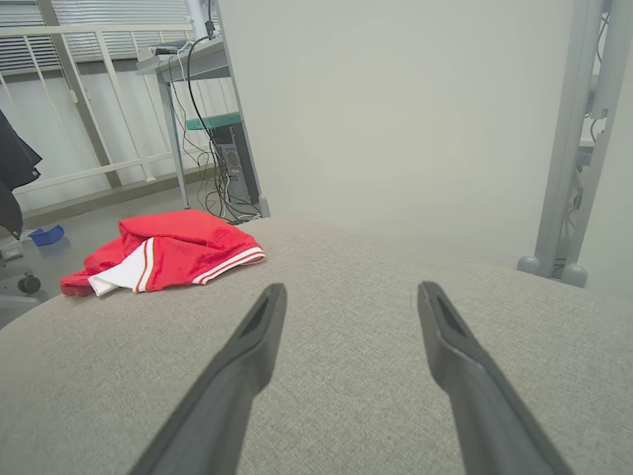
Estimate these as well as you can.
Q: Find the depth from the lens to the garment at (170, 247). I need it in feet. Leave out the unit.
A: 1.4
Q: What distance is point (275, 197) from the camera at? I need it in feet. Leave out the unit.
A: 4.0
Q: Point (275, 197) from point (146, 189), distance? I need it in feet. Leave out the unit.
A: 5.1
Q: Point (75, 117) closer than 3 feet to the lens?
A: No.
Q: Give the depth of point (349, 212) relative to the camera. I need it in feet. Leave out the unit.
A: 3.1
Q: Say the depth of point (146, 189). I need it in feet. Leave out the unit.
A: 7.8
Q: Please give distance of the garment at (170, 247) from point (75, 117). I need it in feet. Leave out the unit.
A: 7.6
